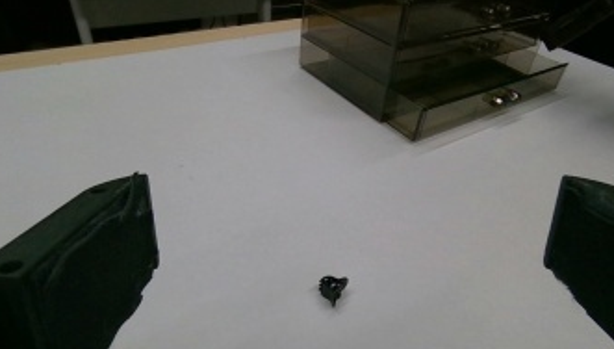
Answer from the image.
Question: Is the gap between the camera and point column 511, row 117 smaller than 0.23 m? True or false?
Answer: False

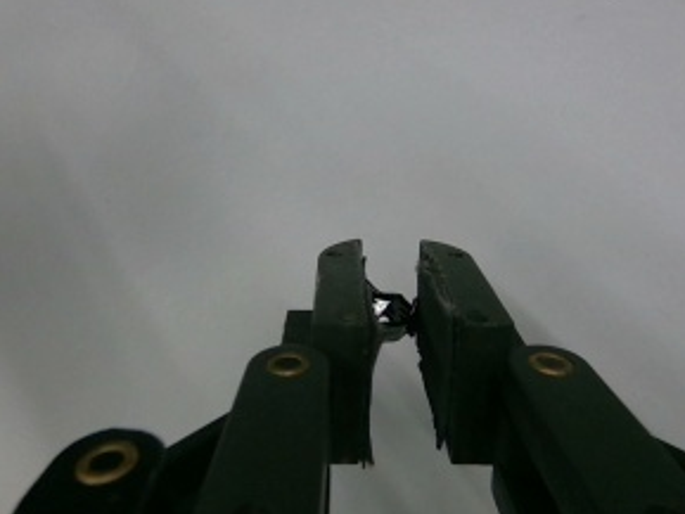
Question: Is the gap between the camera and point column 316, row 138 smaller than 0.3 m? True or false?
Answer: True

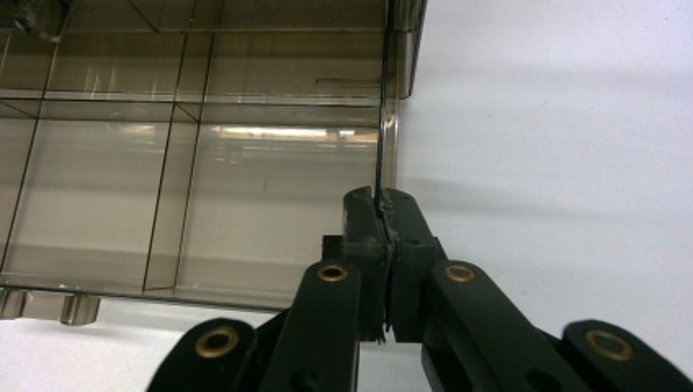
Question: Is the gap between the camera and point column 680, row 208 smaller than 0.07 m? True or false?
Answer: False

